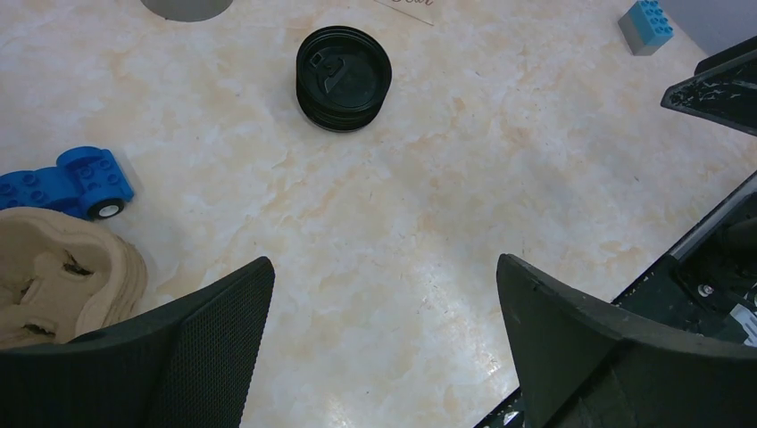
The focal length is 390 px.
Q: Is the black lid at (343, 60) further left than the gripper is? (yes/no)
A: yes
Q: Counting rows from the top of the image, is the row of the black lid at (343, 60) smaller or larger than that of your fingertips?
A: The row number is smaller for the black lid at (343, 60).
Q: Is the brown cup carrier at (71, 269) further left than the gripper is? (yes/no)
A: yes
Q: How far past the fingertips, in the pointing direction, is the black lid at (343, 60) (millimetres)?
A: Looks like 283 mm.
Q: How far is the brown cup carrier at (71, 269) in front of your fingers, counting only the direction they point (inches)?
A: About 3 in along the axis.
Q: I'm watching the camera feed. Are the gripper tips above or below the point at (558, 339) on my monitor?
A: The gripper tips appear above the point at (558, 339) in the frame.
